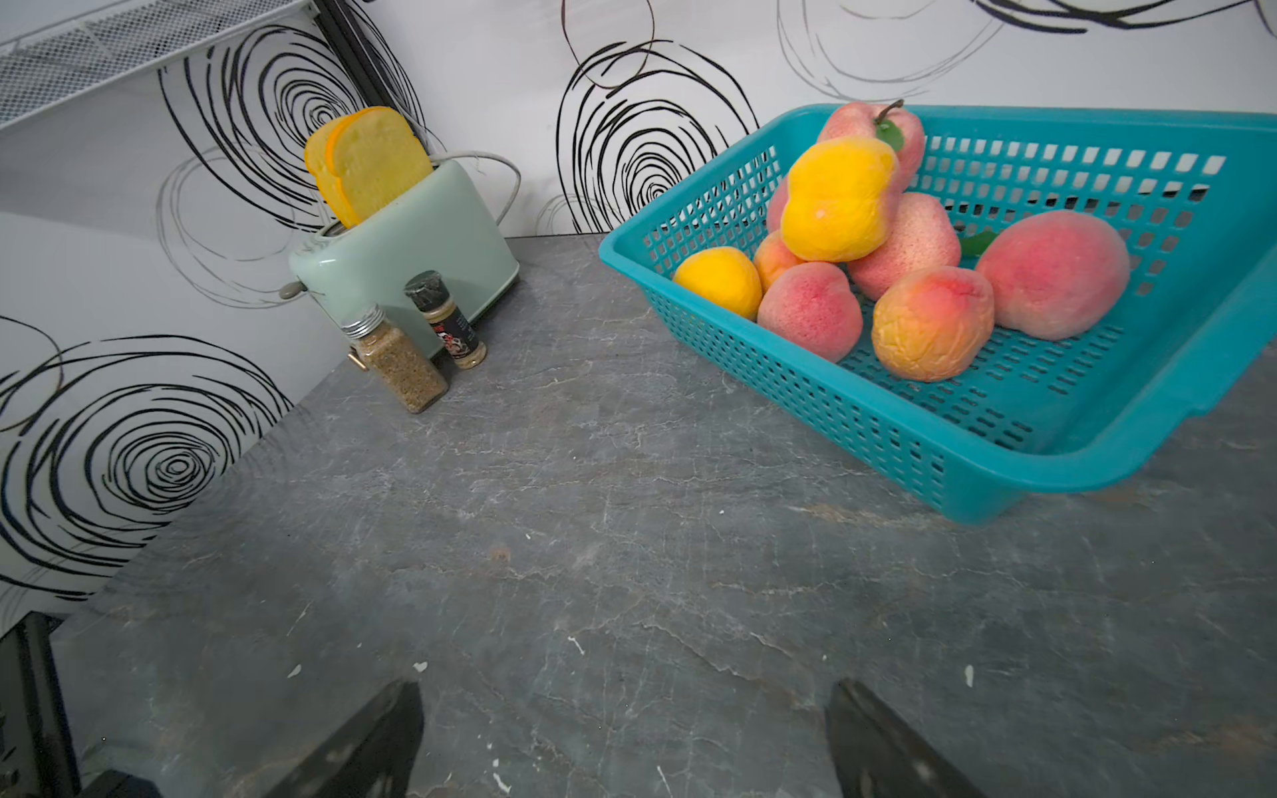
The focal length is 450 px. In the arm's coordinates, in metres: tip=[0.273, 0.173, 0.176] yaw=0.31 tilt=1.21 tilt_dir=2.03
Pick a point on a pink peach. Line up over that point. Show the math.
Pink peach: at (1057, 261)
Where the gripper would land: (755, 744)
Error right in the image ≈ 0.221 m
Error up in the image ≈ 0.207 m
Image right, in the arm's axes = (cos(yaw), sin(yaw)) = (cos(0.31), sin(0.31)) = (0.952, 0.305)
Image up, in the arm's axes = (-sin(yaw), cos(yaw)) = (-0.305, 0.952)
Move = error right × image right + error up × image up = 0.221 × (0.952, 0.305) + 0.207 × (-0.305, 0.952) = (0.147, 0.264) m
Goal = tip + move = (0.273, 0.173) + (0.147, 0.264) = (0.420, 0.437) m
Distance to move = √(0.147² + 0.264²) = 0.302 m
Lined up to begin with (within 0.02 m)? 0.302 ≥ 0.02, so no
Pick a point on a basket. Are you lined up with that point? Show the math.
Basket: at (1057, 413)
Where the gripper would land: (755, 744)
Error right in the image ≈ 0.206 m
Error up in the image ≈ 0.147 m
Image right, in the arm's axes = (cos(yaw), sin(yaw)) = (cos(0.31), sin(0.31)) = (0.952, 0.305)
Image up, in the arm's axes = (-sin(yaw), cos(yaw)) = (-0.305, 0.952)
Move = error right × image right + error up × image up = 0.206 × (0.952, 0.305) + 0.147 × (-0.305, 0.952) = (0.151, 0.203) m
Goal = tip + move = (0.273, 0.173) + (0.151, 0.203) = (0.424, 0.376) m
Distance to move = √(0.151² + 0.203²) = 0.253 m
Lined up (within 0.02 m)? 0.253 ≥ 0.02, so no
